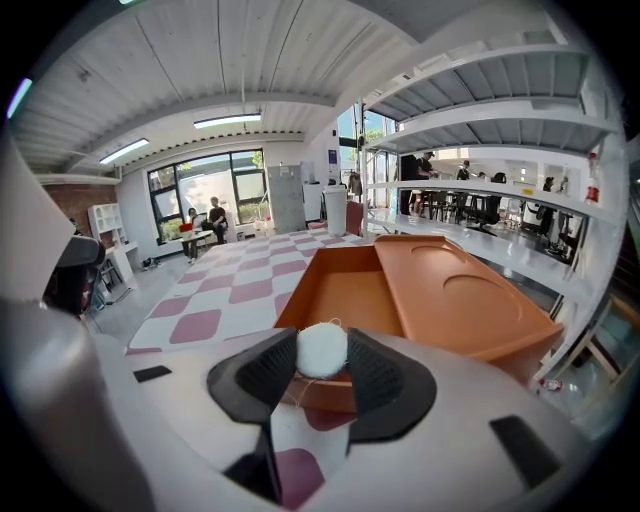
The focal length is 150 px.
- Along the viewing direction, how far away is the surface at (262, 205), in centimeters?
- 440.0 cm.
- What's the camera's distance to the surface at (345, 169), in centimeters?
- 491.9 cm.
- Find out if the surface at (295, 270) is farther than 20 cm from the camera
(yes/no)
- Yes.
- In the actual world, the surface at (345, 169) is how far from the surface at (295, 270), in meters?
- 5.562 m.
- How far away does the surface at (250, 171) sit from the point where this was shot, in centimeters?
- 393.2 cm.
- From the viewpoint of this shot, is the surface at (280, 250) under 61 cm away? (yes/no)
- Yes.
